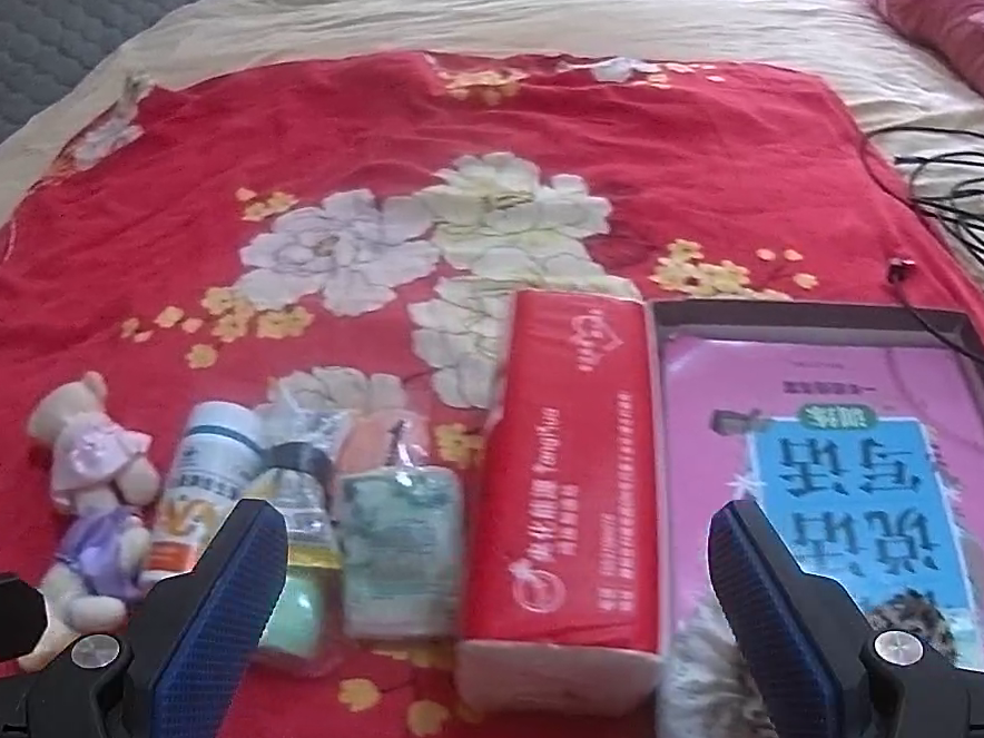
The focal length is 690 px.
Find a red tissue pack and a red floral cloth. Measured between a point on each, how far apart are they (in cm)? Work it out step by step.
Red tissue pack: pixel (563, 557), depth ~ 23.6 cm
Red floral cloth: pixel (335, 225), depth ~ 54.1 cm
Difference in the image plane ~ 22.7 cm
Depth difference = 54.1 - 23.6 = 30.5 cm
Distance = sqrt(difference in the image plane**2 + depth difference**2) = sqrt(22.7**2 + 30.5**2) = 38.0 cm
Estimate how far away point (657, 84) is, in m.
0.685
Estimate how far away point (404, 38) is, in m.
0.852
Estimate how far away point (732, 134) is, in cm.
61.8
